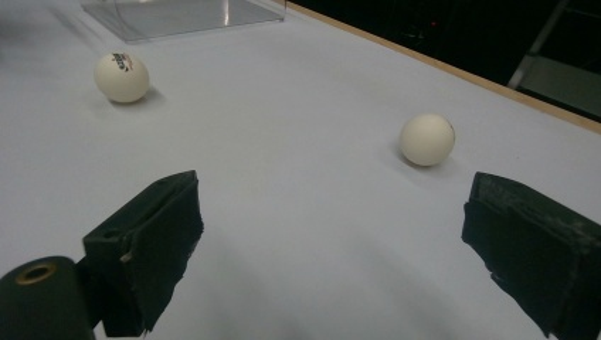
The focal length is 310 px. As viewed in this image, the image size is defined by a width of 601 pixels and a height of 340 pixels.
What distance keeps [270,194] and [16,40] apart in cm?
35.1

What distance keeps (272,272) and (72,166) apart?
0.492 feet

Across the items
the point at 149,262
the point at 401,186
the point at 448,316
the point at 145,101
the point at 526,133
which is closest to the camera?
the point at 149,262

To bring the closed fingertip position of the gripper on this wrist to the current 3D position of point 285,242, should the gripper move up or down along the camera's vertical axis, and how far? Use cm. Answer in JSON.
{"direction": "down", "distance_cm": 3.5}

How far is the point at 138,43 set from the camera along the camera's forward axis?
1.186 ft

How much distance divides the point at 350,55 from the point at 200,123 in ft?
0.800

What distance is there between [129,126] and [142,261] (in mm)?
208

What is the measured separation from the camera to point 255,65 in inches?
13.79

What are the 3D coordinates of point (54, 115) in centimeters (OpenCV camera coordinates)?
(-19.1, -4.2, 23.8)

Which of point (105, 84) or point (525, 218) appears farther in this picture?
point (105, 84)

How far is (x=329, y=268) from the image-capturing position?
163 mm

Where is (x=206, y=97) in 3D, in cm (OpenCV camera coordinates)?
(-8.7, -6.7, 28.5)

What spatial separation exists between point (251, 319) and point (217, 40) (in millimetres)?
359

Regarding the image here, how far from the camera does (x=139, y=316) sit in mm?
61

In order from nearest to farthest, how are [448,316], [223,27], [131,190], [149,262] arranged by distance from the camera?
[149,262] < [448,316] < [131,190] < [223,27]

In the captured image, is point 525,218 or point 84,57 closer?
point 525,218

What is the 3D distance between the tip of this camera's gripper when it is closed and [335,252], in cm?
7.1

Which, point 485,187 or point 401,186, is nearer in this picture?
point 485,187

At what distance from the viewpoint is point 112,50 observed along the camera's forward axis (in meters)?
0.339

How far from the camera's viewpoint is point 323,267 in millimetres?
163

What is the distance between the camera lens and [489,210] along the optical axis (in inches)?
2.93

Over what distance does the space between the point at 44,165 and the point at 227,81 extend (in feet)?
0.559

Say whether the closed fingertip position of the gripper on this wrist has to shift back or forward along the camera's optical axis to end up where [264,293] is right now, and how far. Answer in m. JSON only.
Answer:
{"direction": "forward", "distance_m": 0.036}

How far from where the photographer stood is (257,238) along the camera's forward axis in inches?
6.77

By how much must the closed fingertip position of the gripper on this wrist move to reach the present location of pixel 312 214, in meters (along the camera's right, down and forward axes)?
(-0.001, 0.021, 0.078)

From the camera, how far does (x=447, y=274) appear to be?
168mm

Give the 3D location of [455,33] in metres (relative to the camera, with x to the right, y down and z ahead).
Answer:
(0.706, -0.619, 1.388)
